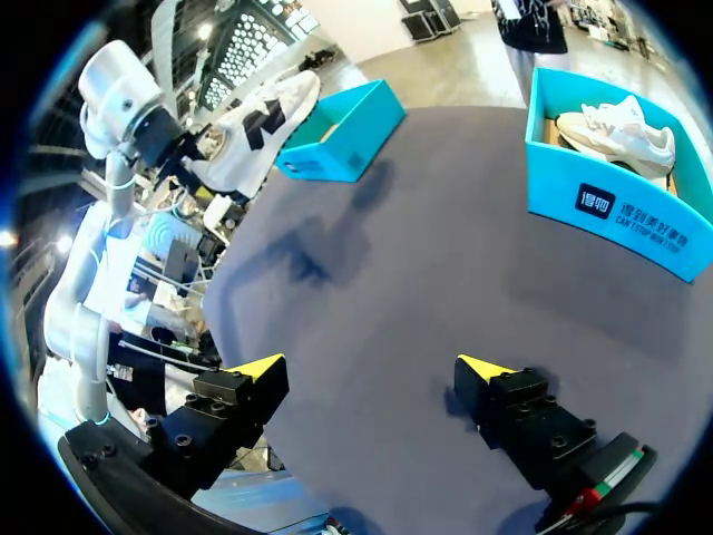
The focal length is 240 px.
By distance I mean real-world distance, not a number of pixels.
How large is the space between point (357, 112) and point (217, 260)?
3.223m

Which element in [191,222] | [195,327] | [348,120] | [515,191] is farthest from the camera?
[195,327]

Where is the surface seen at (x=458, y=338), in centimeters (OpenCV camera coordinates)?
(12.0, 8.9, 30.3)

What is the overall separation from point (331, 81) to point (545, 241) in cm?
589.8

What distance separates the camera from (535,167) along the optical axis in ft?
0.736

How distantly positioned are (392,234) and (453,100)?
7.559 feet

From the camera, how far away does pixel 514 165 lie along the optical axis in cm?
35.2

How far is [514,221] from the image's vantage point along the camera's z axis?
0.320 metres

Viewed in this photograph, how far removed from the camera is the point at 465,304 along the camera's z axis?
317mm

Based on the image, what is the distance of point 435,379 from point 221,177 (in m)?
0.430

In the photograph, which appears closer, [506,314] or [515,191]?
[506,314]

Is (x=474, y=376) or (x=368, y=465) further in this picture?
(x=368, y=465)

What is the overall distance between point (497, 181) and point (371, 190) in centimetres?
28.0

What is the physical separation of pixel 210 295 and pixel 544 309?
1083 millimetres

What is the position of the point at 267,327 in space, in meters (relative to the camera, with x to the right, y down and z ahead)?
(-0.255, 0.129, 0.523)

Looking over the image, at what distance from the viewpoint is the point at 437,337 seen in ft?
1.051

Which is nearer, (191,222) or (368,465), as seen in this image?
(368,465)

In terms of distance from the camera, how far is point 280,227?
0.672 metres

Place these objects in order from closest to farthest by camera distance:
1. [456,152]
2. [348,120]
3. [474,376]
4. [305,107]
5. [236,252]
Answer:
[474,376]
[305,107]
[456,152]
[348,120]
[236,252]

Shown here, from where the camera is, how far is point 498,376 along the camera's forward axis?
0.076 metres

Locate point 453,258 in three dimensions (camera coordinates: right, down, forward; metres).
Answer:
(0.129, -0.025, 0.354)

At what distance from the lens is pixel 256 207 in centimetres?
86.2

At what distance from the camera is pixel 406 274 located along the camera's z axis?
0.387m
